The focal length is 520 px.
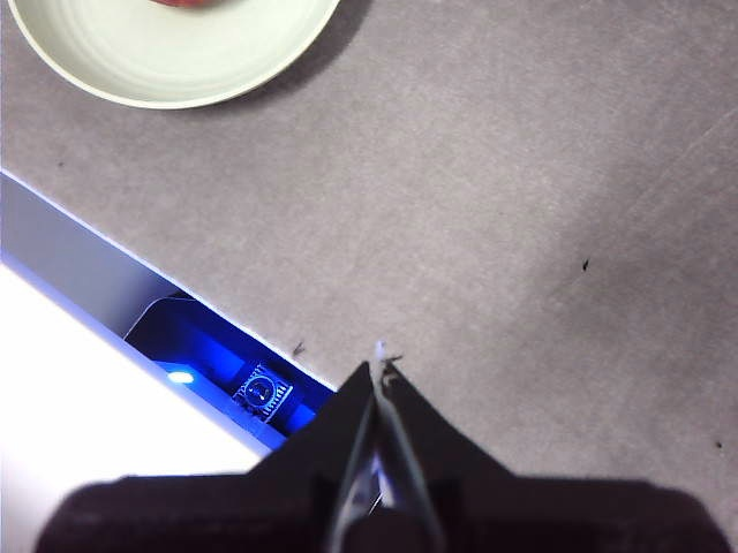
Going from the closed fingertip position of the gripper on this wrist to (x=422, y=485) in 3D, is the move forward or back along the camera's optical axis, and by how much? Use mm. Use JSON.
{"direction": "back", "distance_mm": 57}

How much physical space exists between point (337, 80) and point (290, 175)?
6.3 centimetres

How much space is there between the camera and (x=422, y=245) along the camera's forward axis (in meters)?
0.29

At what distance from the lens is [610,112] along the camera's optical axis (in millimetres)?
295

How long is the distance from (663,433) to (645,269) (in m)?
0.09

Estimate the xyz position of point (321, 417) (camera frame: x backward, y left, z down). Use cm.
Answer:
(-9.7, 1.1, 2.7)

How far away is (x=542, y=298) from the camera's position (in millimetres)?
283

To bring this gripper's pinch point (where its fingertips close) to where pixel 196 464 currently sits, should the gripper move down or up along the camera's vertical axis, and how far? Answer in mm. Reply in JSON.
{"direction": "down", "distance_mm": 74}

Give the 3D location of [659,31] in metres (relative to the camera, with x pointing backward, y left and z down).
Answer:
(-0.300, -0.161, -0.140)

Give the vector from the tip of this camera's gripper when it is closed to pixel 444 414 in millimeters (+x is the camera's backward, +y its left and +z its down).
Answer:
(-144, -35, 49)

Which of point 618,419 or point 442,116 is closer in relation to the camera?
point 618,419

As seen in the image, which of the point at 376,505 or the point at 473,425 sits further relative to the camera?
the point at 473,425

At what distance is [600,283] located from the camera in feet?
0.93

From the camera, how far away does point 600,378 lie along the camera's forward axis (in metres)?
0.28

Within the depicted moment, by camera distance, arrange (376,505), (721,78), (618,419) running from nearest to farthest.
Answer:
(376,505)
(618,419)
(721,78)

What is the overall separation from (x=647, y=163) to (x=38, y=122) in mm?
348

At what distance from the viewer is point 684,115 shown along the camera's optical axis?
0.29m

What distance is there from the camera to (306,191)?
0.965 feet

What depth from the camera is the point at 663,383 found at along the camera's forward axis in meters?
0.28

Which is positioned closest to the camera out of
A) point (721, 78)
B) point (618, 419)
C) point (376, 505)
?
point (376, 505)

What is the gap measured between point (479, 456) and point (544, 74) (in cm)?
26.9

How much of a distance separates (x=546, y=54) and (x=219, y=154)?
196 mm

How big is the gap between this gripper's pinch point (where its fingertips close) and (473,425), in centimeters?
16.1

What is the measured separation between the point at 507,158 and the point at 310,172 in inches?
4.39

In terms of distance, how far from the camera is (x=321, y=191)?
0.964 ft

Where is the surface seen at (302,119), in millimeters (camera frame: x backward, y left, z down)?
(-300, 43, -90)
